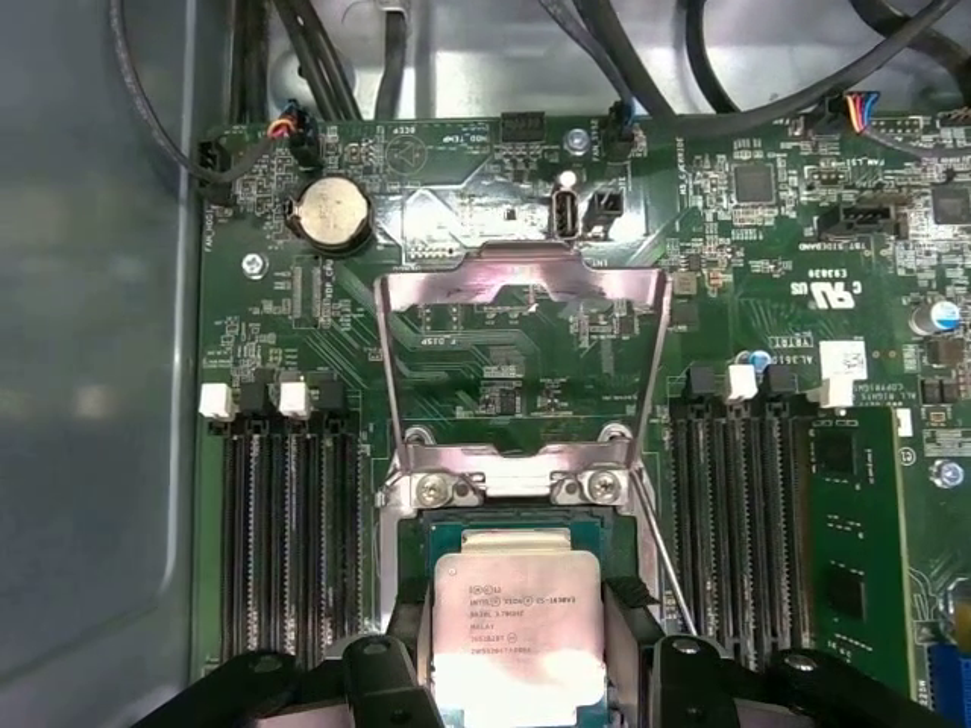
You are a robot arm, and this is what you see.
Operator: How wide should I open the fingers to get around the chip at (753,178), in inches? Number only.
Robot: 0.5
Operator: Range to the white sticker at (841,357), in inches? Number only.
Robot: 6.7
